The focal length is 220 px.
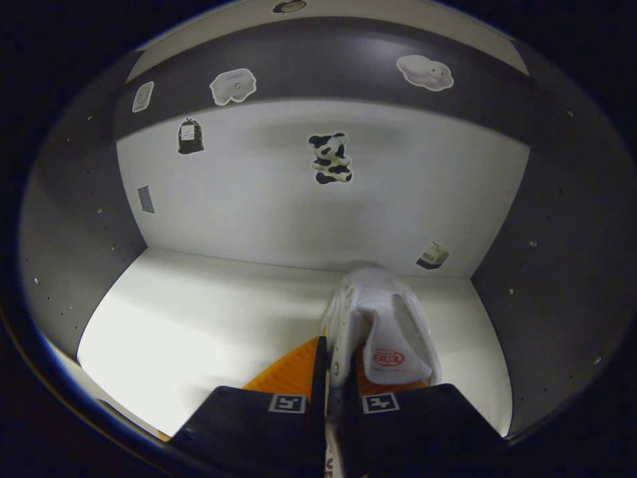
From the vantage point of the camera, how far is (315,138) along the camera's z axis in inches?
6.16

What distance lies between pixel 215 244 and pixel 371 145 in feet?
0.705

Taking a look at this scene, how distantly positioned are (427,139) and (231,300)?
25.8 cm

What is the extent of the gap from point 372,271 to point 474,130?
194mm

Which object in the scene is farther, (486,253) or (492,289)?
(486,253)

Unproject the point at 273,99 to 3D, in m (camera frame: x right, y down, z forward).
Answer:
(-0.040, -0.131, 0.136)

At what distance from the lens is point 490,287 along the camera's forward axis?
0.182 meters

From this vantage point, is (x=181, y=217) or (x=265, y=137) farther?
(x=181, y=217)

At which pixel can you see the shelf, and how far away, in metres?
[206,318], 0.182 metres

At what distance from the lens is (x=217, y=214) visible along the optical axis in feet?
0.706

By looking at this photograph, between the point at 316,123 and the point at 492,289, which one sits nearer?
the point at 316,123

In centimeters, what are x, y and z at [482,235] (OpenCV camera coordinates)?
(18.4, -0.6, 18.7)

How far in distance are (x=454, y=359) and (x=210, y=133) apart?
1.102 ft

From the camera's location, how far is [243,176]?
0.184m

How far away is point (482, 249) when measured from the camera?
0.651 feet

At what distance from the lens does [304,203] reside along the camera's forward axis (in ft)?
0.643

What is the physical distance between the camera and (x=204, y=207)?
0.211 m

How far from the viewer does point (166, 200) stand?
20.9 centimetres
